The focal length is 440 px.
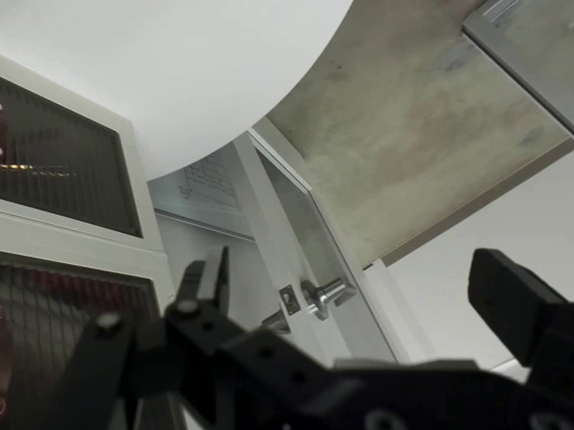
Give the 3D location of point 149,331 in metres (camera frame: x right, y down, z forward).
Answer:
(-0.036, 0.030, 0.112)

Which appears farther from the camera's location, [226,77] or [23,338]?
[226,77]

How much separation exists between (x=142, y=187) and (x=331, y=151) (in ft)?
5.479

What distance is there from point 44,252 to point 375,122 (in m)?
1.943

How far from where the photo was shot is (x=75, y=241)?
482mm

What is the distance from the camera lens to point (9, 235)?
420mm

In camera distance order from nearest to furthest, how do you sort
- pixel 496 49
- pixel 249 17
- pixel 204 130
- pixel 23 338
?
pixel 23 338 < pixel 249 17 < pixel 204 130 < pixel 496 49

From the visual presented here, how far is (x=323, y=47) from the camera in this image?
738 millimetres

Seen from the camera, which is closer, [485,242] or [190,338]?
[190,338]

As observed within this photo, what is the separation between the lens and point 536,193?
3.180m

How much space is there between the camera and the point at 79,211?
52.1 cm

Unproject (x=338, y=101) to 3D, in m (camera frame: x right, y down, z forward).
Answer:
(0.226, -0.508, 1.968)

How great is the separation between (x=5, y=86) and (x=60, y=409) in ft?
1.984

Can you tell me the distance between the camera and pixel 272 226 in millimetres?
988

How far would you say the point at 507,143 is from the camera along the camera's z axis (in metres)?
2.866

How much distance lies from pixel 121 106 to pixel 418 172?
90.62 inches

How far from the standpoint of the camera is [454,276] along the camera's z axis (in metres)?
3.285

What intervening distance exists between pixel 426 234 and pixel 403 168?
39.85 inches

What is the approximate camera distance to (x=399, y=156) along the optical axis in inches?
99.04

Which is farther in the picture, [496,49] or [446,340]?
[446,340]

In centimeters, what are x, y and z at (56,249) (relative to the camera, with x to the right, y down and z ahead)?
(-24.4, 3.7, 45.4)

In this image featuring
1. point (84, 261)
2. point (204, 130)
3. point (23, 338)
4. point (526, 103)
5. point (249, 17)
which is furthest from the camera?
point (526, 103)

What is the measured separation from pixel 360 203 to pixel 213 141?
2033mm
